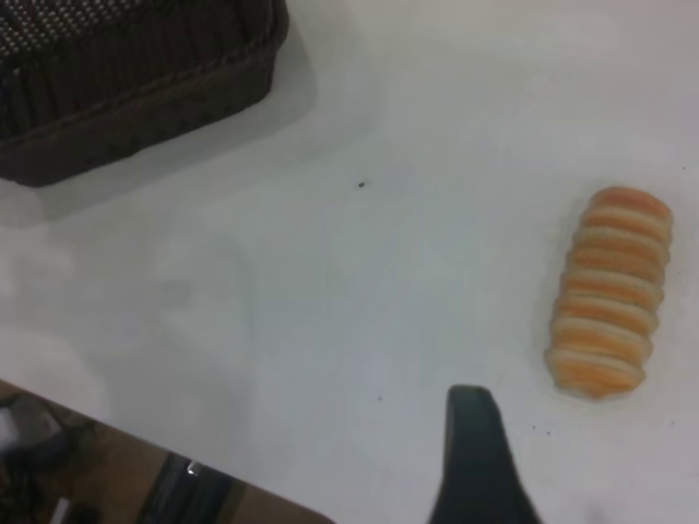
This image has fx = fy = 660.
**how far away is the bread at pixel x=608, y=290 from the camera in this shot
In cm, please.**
About 43.5 cm.

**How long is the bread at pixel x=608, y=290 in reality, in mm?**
I make the bread at pixel x=608, y=290 about 146 mm.

